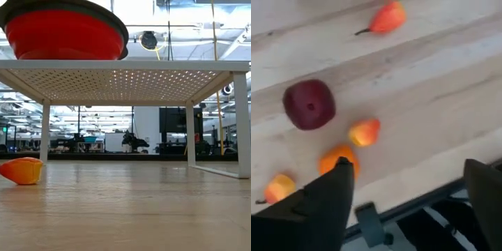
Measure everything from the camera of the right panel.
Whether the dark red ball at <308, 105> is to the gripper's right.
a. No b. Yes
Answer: a
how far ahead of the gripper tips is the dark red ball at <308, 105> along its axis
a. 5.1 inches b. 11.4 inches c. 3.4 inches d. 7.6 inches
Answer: c
